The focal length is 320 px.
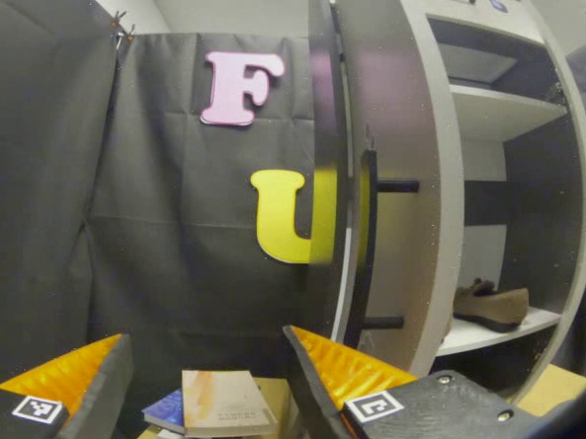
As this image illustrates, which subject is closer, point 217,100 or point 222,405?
point 222,405

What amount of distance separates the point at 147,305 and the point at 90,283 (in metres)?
0.214

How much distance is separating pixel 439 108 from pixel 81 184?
1048mm

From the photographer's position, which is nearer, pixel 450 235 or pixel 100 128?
pixel 450 235

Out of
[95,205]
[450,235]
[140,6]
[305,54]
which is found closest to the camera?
[450,235]

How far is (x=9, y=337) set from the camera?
1.744ft

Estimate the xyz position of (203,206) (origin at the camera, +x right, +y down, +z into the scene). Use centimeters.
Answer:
(-30.3, -4.7, 103.9)

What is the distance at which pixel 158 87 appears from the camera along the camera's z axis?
103.0 cm

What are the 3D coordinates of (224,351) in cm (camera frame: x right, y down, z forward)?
(-20.1, 53.1, 100.7)

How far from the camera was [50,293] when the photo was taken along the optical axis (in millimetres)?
715

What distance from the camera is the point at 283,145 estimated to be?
3.700 ft

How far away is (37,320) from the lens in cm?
64.5

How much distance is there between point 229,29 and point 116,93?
2.195 metres

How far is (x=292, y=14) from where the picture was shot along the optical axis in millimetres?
2308

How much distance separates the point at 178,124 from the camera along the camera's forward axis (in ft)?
3.415

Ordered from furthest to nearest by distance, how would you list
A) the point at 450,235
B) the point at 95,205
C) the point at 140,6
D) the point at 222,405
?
1. the point at 140,6
2. the point at 95,205
3. the point at 222,405
4. the point at 450,235

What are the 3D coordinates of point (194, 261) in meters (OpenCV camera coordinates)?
(-0.321, 0.167, 1.011)

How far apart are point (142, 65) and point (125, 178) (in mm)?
552

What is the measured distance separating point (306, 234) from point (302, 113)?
1.681 feet

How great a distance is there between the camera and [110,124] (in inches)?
37.89

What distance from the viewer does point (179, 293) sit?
987 millimetres

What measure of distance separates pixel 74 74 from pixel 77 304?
90.4 centimetres

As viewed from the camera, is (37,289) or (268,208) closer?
(37,289)
